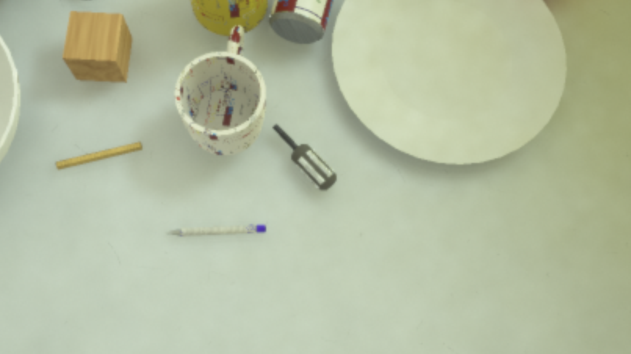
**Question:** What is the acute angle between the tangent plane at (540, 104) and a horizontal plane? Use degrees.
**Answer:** 16

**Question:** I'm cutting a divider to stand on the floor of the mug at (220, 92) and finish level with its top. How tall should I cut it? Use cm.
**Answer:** 6

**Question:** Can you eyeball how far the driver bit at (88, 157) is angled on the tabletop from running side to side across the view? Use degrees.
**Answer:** 16

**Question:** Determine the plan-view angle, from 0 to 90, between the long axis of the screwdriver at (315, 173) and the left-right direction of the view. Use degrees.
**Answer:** 47

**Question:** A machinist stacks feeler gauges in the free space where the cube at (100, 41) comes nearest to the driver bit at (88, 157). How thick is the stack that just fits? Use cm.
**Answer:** 6

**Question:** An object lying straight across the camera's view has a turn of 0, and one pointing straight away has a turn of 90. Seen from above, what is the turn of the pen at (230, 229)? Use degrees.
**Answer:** 3

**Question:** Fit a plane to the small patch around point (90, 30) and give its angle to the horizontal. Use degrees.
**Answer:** 0

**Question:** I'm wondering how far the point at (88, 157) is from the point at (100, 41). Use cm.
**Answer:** 10

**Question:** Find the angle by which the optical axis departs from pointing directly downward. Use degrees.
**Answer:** 17

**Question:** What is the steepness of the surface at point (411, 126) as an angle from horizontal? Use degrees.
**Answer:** 17

